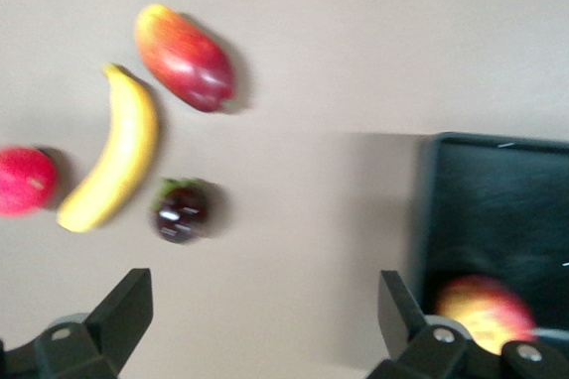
Q: Of the dark round fruit @ x=181, y=214 or the apple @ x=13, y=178, which would a left-moving sweep hit last?
A: the apple
Q: If you flipped this picture across its vertical axis, on which side of the banana would the apple be: right or left?
A: right
